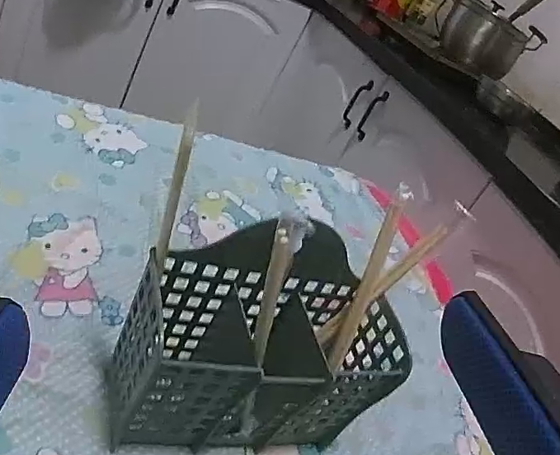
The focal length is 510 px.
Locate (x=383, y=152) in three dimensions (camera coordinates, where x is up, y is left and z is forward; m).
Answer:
(0.152, -0.216, 1.040)

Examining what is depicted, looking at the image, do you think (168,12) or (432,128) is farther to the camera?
(168,12)

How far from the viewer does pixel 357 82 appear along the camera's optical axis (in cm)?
114.8

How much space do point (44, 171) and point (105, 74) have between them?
95.3 cm

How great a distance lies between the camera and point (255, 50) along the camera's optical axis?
54.71 inches

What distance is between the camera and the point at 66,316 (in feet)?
1.186

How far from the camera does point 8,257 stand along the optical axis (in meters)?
0.372

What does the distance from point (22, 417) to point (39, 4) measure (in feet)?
3.880

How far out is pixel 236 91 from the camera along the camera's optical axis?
4.801 feet

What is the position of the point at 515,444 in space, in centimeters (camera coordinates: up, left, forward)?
(-4.0, -4.3, 8.0)

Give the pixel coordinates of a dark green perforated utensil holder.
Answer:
(262,352)

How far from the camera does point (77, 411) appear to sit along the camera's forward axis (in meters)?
0.307

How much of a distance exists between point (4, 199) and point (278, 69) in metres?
1.150

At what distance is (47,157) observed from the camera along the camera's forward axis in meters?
0.490

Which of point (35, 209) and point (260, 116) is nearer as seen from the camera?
point (35, 209)

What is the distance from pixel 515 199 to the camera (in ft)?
2.366

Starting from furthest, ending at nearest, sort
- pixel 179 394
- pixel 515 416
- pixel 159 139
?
pixel 159 139 > pixel 179 394 > pixel 515 416

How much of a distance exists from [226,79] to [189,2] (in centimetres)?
26.1
